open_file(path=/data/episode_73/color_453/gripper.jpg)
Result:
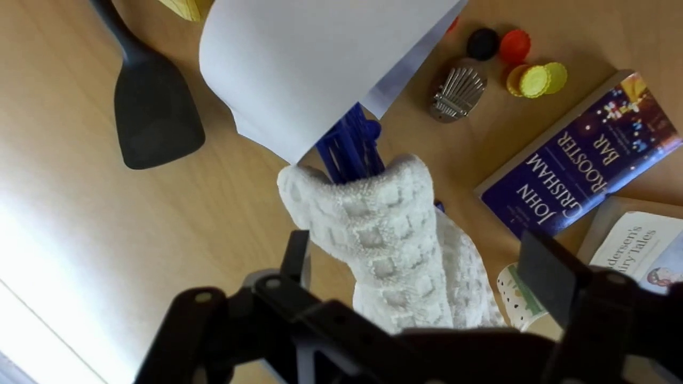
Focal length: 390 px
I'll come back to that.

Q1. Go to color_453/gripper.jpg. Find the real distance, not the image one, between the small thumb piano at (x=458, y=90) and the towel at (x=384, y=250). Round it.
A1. 0.25 m.

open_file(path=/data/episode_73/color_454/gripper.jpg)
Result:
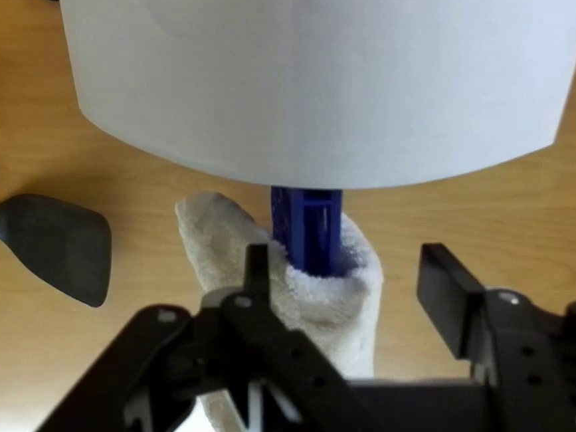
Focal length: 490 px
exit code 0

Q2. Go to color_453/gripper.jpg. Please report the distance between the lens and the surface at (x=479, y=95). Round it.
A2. 0.39 m.

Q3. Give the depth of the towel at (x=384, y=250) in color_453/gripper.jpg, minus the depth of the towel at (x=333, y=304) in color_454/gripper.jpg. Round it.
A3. 0.04 m.

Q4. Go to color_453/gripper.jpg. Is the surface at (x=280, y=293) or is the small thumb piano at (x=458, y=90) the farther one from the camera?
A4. The small thumb piano at (x=458, y=90).

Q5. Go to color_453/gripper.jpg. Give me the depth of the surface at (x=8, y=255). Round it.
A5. 0.51 m.

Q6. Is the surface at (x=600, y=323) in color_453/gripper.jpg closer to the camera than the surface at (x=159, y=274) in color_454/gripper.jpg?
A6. Yep.

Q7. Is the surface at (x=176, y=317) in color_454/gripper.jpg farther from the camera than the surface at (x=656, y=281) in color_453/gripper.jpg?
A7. Nope.

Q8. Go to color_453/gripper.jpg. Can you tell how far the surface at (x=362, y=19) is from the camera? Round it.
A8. 0.16 m.

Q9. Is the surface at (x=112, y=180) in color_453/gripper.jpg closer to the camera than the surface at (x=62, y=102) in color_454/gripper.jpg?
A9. Nope.

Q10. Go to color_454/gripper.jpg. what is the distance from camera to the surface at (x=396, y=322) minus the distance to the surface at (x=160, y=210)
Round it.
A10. 0.08 m.

